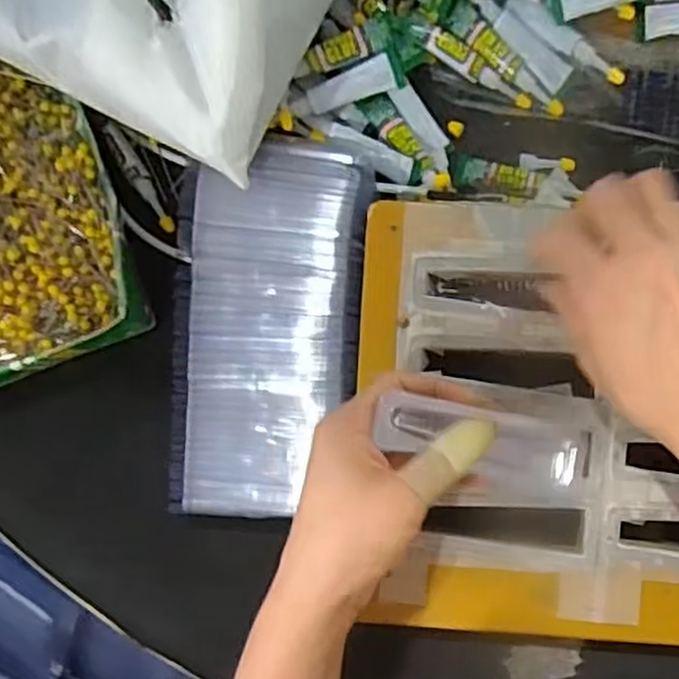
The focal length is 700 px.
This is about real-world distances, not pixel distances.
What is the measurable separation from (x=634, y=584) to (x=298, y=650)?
0.581 feet

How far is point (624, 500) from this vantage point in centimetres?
33.6

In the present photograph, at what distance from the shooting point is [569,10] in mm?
395

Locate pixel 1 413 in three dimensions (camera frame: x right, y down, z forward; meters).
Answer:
(-0.192, 0.051, 0.463)

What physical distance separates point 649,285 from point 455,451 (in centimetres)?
11.0

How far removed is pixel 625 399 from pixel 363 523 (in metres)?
0.13

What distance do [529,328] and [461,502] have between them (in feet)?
0.32

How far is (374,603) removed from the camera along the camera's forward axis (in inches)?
13.93

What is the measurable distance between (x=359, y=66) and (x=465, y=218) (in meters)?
0.10

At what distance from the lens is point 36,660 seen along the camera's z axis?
0.58 metres

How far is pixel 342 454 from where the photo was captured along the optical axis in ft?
0.99

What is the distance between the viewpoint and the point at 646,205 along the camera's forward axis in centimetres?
30.3

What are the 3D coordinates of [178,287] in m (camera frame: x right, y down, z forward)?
(-0.081, -0.023, 0.418)

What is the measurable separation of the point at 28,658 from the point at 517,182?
515mm

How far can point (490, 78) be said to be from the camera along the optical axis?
0.41 meters

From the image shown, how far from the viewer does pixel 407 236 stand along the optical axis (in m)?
0.38

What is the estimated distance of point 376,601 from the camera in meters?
0.35

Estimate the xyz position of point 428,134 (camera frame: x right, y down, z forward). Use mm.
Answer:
(55, -110, 415)
